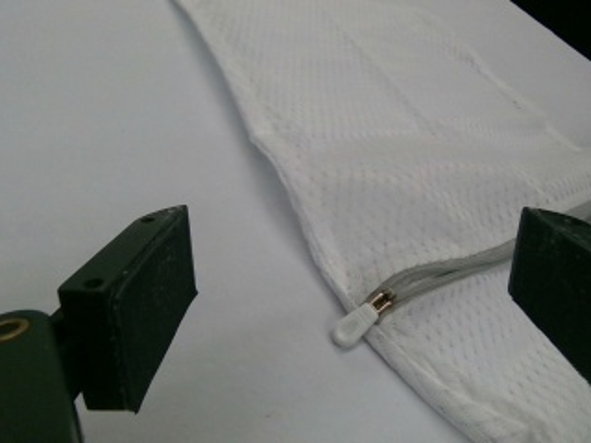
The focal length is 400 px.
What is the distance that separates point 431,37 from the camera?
39.6cm

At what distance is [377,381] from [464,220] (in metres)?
0.112

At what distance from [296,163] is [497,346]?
136mm

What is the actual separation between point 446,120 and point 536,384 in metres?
0.200

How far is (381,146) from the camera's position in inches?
10.11

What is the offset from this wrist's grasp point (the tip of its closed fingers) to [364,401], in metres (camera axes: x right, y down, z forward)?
(0.012, 0.062, 0.040)

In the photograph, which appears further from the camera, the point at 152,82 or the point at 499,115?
the point at 499,115

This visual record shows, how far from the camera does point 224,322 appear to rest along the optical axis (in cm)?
15.8

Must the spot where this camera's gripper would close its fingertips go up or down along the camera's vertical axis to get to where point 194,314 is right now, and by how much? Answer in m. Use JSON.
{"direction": "down", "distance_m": 0.028}

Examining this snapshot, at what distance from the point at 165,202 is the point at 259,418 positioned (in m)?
0.101

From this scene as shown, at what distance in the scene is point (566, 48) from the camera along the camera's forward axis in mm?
513

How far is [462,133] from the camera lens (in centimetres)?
29.7

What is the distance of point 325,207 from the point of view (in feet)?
0.687

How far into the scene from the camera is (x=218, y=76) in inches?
10.07

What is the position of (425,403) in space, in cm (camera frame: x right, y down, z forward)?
(5.3, 7.3, 15.9)

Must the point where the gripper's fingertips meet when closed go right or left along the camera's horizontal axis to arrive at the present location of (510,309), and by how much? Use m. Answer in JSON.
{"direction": "right", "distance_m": 0.093}

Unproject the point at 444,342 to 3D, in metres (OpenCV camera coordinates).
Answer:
(0.065, 0.053, 0.173)

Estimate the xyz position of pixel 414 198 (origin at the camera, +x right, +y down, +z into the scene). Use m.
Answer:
(0.068, -0.013, 0.227)

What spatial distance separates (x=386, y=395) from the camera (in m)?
0.156

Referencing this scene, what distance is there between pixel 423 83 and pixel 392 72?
29 mm

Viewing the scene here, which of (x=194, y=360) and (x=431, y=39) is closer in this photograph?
(x=194, y=360)

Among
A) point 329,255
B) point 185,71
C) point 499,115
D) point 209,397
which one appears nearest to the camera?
point 209,397

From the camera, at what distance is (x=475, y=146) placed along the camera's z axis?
292 mm

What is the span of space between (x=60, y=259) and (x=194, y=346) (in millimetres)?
62

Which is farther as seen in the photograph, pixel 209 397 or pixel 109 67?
pixel 109 67

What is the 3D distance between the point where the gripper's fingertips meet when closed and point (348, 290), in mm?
72

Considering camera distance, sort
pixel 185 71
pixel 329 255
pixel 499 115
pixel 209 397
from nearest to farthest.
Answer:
1. pixel 209 397
2. pixel 329 255
3. pixel 185 71
4. pixel 499 115
